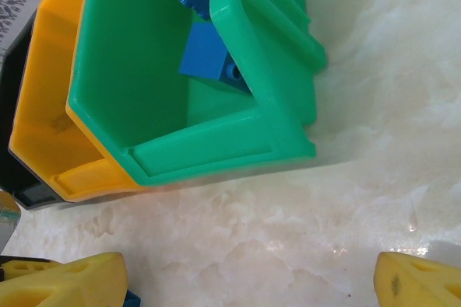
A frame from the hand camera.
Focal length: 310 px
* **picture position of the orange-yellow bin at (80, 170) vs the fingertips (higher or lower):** higher
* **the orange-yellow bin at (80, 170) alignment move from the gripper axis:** 0.127 m left / 0.039 m down
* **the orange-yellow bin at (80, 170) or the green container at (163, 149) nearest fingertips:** the green container
